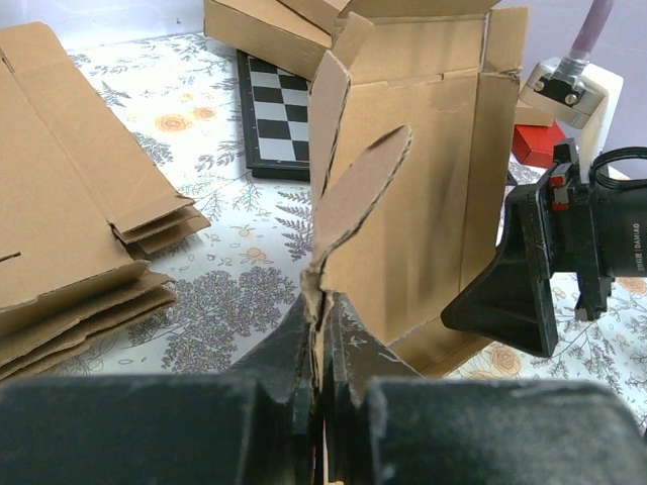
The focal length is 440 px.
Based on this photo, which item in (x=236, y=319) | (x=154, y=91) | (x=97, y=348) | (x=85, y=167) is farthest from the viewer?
(x=154, y=91)

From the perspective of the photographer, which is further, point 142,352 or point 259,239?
point 259,239

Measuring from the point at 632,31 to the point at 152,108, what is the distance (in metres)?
0.63

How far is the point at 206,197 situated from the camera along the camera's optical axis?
16.21 inches

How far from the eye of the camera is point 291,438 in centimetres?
5.0

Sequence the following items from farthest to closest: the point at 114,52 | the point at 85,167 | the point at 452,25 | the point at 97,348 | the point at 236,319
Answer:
the point at 114,52 → the point at 85,167 → the point at 236,319 → the point at 97,348 → the point at 452,25

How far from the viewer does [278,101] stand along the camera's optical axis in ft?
1.69

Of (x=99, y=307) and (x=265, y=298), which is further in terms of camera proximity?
(x=265, y=298)

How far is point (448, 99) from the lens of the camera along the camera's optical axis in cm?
27.4

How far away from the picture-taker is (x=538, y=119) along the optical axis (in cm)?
60.2

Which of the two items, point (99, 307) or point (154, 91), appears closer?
point (99, 307)

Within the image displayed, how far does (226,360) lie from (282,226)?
14.3 cm

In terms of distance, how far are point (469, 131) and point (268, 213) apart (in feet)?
0.66

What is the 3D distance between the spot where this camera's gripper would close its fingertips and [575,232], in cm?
17.1

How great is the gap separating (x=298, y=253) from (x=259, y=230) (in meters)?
0.04

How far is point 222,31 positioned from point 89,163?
0.29 metres

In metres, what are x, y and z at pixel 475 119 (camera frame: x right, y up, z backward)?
(0.103, 0.083, -0.293)

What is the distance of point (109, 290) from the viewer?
0.877 ft

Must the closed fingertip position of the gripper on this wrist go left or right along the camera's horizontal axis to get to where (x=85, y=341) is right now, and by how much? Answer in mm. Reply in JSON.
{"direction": "left", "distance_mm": 143}

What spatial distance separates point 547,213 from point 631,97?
52.5cm

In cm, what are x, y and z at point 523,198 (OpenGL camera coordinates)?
(10.4, 2.3, -22.4)

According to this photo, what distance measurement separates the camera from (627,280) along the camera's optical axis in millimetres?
465

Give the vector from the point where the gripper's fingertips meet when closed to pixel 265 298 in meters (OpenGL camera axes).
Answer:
(-0.048, -0.025, -0.200)

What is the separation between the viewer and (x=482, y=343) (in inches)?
13.56

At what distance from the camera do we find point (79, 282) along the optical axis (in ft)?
0.76

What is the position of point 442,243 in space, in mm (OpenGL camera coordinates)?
(90, 0, -327)

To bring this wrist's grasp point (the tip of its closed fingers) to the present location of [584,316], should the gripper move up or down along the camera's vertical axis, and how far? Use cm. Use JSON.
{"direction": "down", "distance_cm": 2.5}
